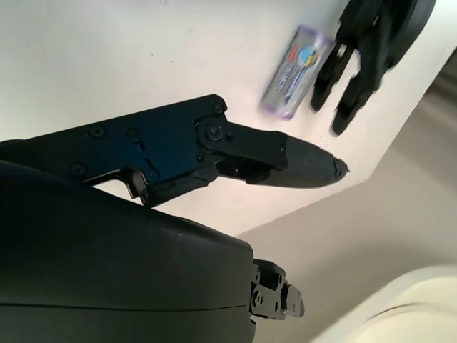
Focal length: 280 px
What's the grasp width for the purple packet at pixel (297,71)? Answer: 4.8 centimetres
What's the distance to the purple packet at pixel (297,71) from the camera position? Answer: 35.0 centimetres
